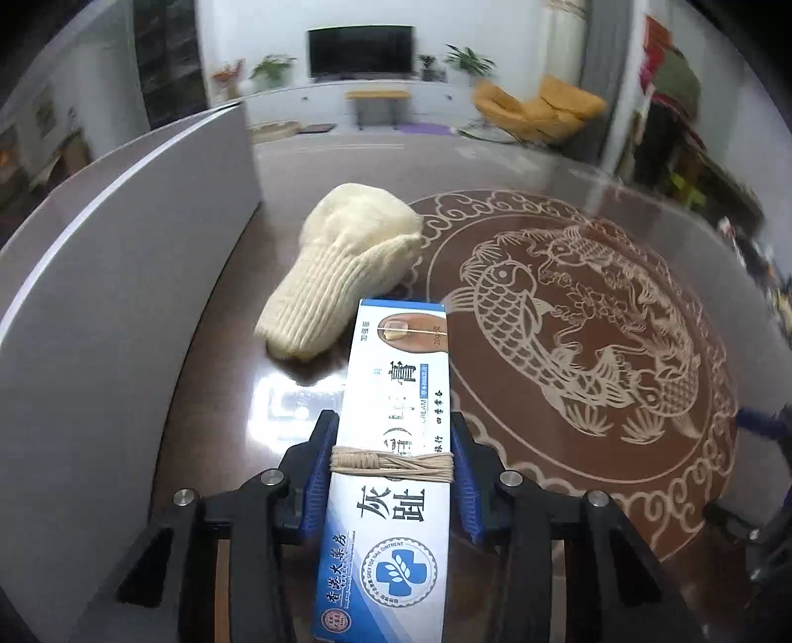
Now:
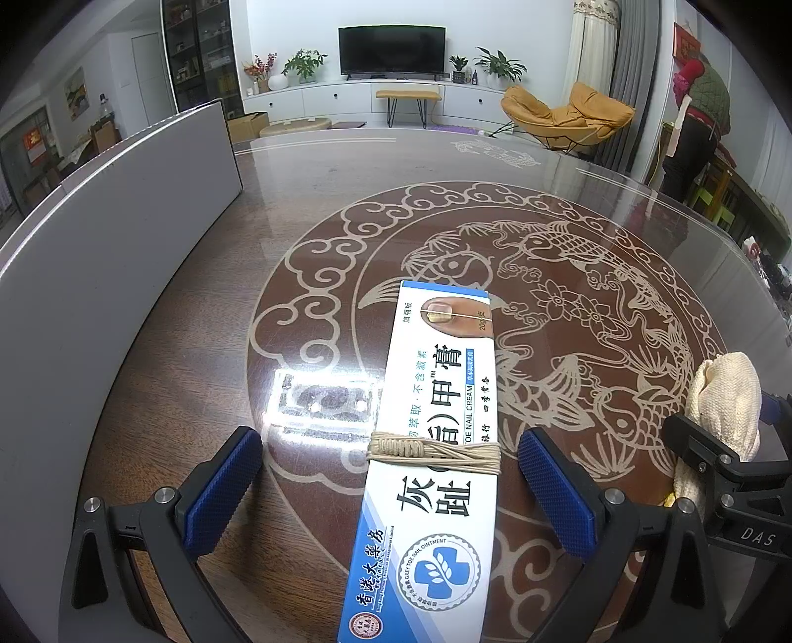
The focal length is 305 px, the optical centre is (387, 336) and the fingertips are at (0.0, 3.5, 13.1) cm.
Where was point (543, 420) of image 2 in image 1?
[597, 404]
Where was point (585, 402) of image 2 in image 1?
[624, 384]
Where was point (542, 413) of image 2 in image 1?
[598, 396]
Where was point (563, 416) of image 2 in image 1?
[611, 396]
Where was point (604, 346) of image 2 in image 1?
[628, 338]
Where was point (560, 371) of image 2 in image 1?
[603, 361]
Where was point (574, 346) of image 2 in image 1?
[607, 339]
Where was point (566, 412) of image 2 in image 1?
[613, 393]
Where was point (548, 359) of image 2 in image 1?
[593, 352]
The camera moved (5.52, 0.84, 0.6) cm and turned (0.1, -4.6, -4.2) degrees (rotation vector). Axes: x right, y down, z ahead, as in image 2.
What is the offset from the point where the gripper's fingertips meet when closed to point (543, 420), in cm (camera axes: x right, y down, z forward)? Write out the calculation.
Match in image 1: (597, 404)
Lens distortion: too large to triangulate
Depth by eye ≈ 12.1 cm
Right of the camera ≈ 7.1 cm
Down from the camera ≈ 3.8 cm
Offset = (right, down, depth) - fingertips = (7.1, 3.8, 12.1) - (0.0, 3.5, 13.1) = (7.1, 0.3, -1.0) cm
Between the fingers? no
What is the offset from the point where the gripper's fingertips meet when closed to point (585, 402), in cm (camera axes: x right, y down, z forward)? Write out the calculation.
Match in image 1: (624, 384)
Lens distortion: too large to triangulate
Depth by eye ≈ 12.5 cm
Right of the camera ≈ 9.8 cm
Down from the camera ≈ 3.2 cm
Offset = (right, down, depth) - fingertips = (9.8, 3.2, 12.5) - (0.0, 3.5, 13.1) = (9.8, -0.3, -0.6) cm
Between the fingers? no
